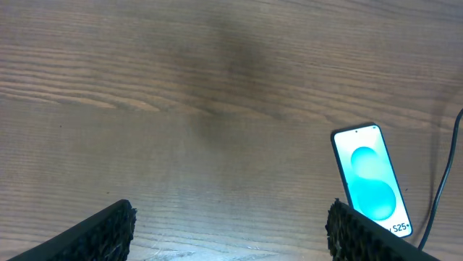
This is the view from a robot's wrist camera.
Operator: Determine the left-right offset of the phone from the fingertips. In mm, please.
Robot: 190 right
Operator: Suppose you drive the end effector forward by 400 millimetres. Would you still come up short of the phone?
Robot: No.
